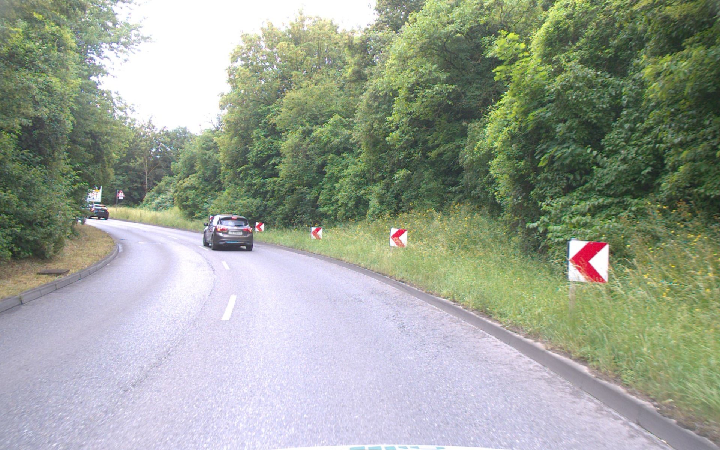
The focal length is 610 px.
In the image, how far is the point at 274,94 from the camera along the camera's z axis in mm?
43363

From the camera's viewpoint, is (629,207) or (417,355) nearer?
(417,355)

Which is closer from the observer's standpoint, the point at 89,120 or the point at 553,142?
the point at 553,142

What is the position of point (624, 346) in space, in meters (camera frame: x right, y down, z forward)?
(2.43, 1.12, 5.69)

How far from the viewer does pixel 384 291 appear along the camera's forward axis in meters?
13.3

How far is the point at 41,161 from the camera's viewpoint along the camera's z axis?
577 inches

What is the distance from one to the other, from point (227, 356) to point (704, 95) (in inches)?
325

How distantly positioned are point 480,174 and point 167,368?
13789 mm

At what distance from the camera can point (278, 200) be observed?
39202mm

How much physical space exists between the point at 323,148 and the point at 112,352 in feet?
87.1

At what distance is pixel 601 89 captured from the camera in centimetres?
1228

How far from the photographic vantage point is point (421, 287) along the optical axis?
12761 mm

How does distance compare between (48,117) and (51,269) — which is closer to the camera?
(48,117)

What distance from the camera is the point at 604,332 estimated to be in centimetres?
597

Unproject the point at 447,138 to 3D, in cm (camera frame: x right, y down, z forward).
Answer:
(301, -288, 2217)

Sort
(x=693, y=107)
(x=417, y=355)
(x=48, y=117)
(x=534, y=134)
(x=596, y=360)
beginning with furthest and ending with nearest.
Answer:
1. (x=534, y=134)
2. (x=48, y=117)
3. (x=693, y=107)
4. (x=417, y=355)
5. (x=596, y=360)

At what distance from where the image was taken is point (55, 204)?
14.9 meters

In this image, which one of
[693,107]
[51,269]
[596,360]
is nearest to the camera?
[596,360]

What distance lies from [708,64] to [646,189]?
336cm

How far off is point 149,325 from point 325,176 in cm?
2579

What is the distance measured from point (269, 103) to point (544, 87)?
127 feet

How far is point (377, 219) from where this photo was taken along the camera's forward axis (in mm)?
25604

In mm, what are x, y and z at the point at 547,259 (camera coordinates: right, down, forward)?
(4090, 827, 13643)
